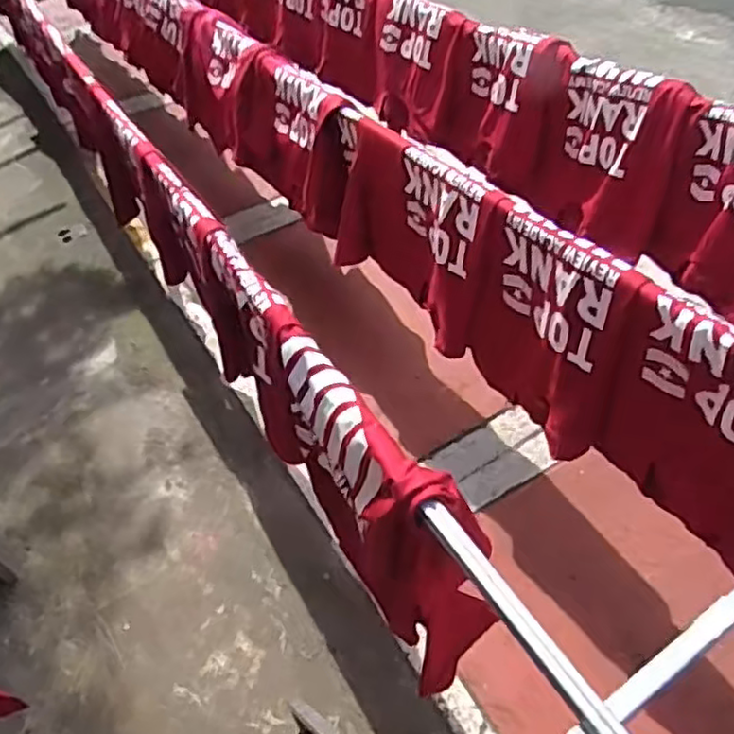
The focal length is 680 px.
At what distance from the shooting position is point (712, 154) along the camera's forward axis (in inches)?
49.19

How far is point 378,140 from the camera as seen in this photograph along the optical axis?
1.352m

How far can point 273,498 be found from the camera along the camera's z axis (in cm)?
146.9

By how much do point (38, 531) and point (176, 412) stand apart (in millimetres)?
399

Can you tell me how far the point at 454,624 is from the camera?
935 mm

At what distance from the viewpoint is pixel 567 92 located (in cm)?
147.4

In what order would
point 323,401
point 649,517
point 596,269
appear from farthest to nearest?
point 649,517
point 596,269
point 323,401

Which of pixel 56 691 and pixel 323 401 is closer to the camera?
pixel 323 401

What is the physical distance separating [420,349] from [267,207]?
86.2 cm

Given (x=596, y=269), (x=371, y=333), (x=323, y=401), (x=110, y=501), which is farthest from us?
(x=371, y=333)

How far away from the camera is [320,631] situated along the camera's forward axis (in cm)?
128.9

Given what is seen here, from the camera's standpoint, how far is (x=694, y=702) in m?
1.098

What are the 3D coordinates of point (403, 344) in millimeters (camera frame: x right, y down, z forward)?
(98, -60, 1825)

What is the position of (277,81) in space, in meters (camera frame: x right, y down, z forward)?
(-0.210, -0.669, 1.587)

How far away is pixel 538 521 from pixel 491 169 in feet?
2.841

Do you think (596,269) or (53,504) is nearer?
(596,269)

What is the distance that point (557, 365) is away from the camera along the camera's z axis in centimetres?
107.7

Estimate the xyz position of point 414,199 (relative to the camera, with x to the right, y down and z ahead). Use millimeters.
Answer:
(92, -325, 1309)

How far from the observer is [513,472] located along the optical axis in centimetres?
148.6

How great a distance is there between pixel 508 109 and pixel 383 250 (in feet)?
1.616

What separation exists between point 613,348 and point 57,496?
125.4cm

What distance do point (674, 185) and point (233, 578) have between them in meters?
1.171
